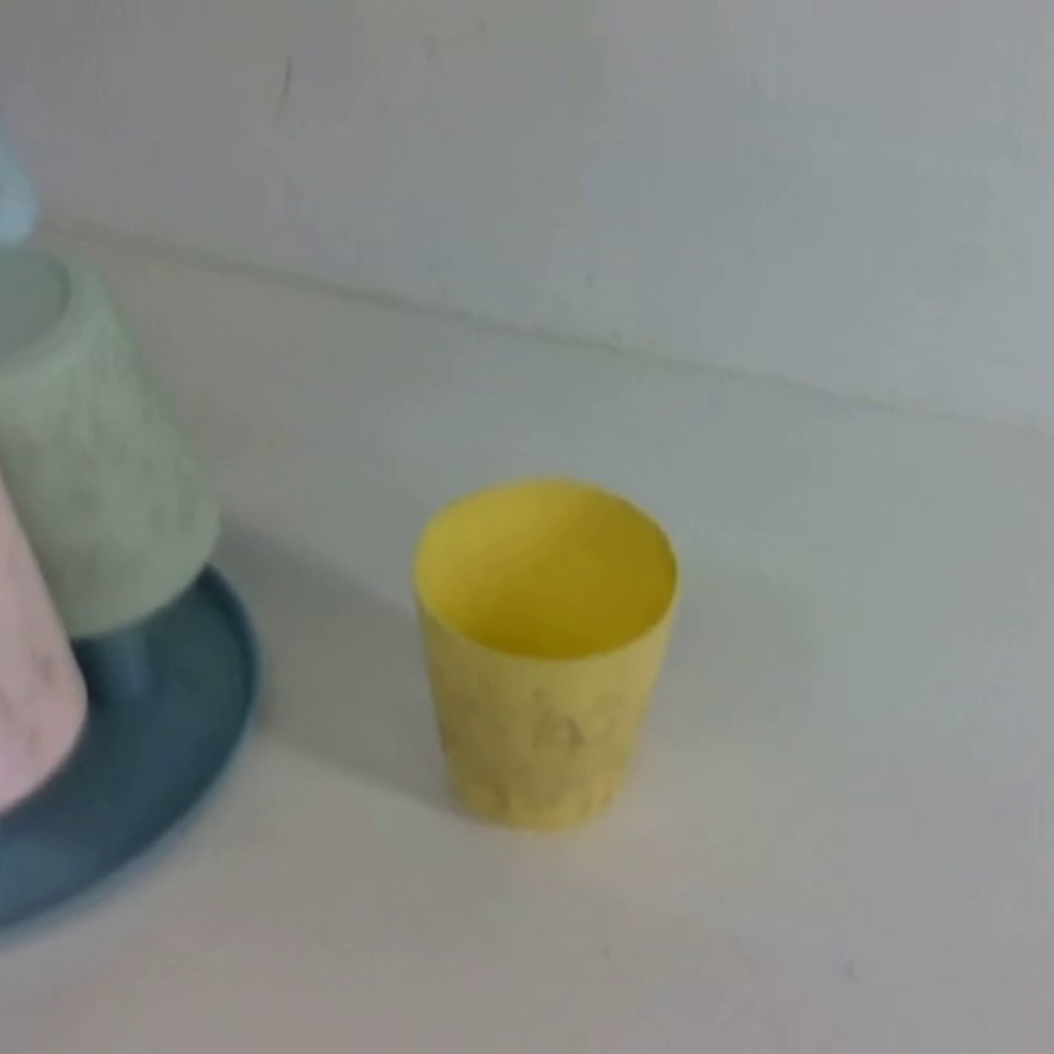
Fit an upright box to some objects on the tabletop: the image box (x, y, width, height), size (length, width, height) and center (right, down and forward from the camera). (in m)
yellow cup: [415, 479, 264, 349]; [0.074, 0.072, 0.086]; [0.004, 0.043, 0.403] m

